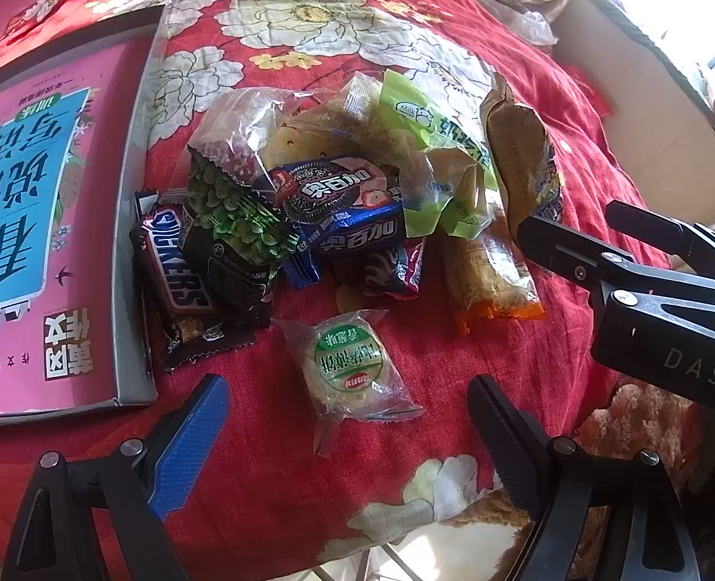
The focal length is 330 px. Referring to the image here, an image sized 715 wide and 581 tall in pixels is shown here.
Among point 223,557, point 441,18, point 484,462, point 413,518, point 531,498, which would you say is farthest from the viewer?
point 441,18

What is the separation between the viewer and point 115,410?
0.345 feet

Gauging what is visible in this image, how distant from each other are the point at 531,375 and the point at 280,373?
12.7 cm

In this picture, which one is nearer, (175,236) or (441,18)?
(175,236)

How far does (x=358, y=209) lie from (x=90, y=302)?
0.13 metres

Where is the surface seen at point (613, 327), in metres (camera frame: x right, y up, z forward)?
(0.066, -0.010, 0.066)

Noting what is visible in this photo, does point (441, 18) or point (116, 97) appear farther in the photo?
point (441, 18)

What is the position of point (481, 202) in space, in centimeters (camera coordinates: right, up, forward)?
(5.2, 3.7, 12.9)

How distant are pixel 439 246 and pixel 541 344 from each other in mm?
78

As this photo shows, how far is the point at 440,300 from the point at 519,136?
3.30 inches

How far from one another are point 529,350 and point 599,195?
0.605 feet

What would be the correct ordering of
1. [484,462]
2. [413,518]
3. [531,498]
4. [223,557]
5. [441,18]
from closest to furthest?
[531,498] < [223,557] < [413,518] < [484,462] < [441,18]

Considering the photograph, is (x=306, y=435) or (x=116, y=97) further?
(x=116, y=97)

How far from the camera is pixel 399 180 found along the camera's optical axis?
0.14 metres

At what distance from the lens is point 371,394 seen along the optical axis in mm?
118

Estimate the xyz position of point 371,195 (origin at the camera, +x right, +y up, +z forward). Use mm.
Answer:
(6, 39, 132)

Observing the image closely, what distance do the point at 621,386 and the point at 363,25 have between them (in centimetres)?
36.0

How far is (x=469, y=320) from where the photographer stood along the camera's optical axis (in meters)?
0.15

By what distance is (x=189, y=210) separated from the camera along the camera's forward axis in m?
0.10

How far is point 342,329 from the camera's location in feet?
0.41

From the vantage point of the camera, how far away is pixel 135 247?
0.384 feet

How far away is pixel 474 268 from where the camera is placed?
0.468ft

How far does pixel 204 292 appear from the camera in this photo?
121 mm
